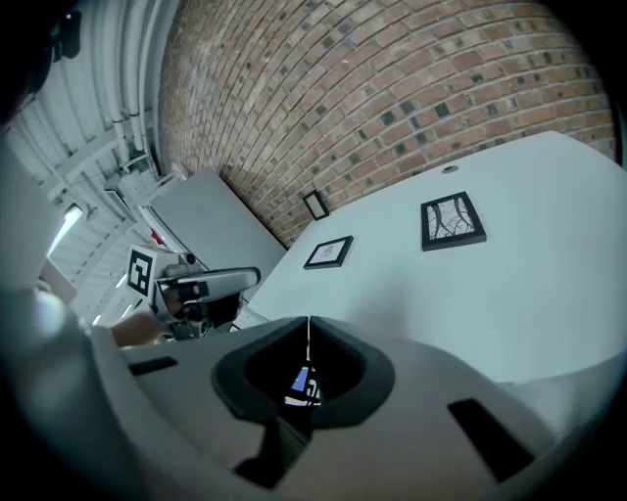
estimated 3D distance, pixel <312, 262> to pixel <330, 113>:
56.7 cm.
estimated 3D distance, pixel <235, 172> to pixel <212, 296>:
103.5 cm.
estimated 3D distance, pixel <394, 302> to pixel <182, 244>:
100.6 cm.
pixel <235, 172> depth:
90.9 cm.
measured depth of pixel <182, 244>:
69.9 cm.
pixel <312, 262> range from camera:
47.6 cm.
